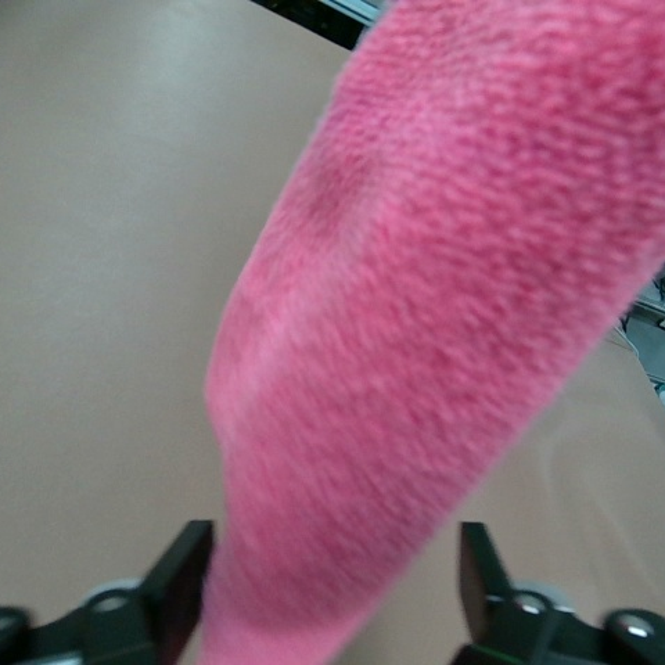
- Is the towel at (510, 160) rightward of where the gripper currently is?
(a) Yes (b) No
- (a)
